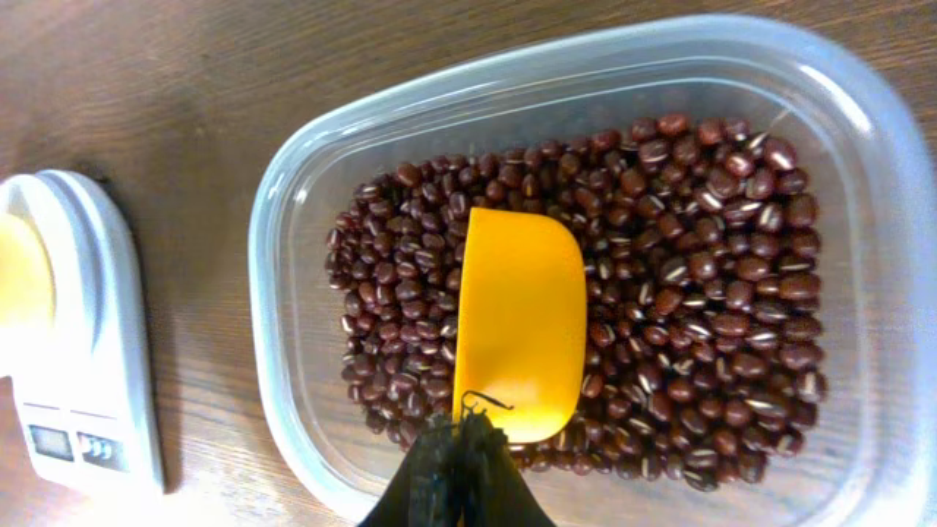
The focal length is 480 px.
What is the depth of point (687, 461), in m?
0.119
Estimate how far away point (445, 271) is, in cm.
14.5
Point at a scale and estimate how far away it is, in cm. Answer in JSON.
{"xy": [73, 330], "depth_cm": 28.3}
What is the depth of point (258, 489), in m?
0.266
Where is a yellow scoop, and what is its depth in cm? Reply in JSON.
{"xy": [521, 297], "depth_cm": 11.4}
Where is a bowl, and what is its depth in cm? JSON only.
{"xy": [707, 66], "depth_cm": 9.4}
